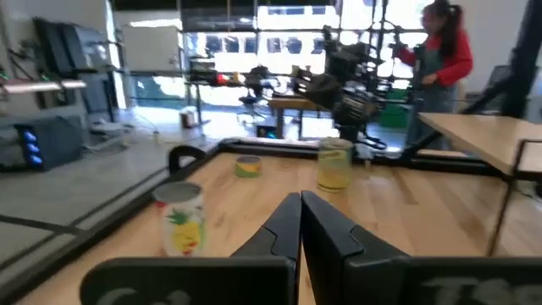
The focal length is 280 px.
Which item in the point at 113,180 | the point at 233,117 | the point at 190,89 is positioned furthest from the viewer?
the point at 233,117

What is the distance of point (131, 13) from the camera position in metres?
4.011

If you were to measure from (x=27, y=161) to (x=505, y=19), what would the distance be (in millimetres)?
5442

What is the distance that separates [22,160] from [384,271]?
3.998 meters

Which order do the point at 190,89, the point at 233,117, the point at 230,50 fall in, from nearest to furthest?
the point at 230,50 → the point at 190,89 → the point at 233,117

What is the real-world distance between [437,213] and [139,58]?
4617mm

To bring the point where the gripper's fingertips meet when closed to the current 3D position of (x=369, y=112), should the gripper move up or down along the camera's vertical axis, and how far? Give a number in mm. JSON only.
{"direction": "up", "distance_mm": 104}

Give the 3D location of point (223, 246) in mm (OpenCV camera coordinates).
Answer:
(-72, 131, 391)

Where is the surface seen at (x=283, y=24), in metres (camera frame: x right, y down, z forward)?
(0.130, -1.792, 3.757)

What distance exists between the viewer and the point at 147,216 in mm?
463

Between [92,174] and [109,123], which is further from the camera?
[109,123]

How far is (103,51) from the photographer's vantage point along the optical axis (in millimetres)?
4020

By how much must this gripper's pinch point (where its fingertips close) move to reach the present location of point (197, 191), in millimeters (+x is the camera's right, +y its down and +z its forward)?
(-115, 31, 270)

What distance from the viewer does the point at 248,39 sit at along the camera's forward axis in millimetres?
3882

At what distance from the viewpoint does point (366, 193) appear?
56.6cm

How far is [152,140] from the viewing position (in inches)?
156.44

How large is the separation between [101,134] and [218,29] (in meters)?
2.216

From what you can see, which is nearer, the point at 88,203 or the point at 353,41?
the point at 353,41

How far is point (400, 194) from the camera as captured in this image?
565 millimetres

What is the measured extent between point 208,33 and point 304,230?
4.348 metres

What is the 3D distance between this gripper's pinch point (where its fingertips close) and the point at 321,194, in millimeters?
460

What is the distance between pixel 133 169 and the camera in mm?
2928

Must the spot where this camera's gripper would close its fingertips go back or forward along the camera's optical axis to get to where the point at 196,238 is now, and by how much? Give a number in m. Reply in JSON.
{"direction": "forward", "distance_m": 0.261}

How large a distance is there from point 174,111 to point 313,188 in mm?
4333

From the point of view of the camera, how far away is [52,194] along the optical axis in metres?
2.352

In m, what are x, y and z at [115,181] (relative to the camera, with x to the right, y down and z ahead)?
(-1.531, 0.254, 2.640)

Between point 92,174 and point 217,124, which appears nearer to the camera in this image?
point 92,174
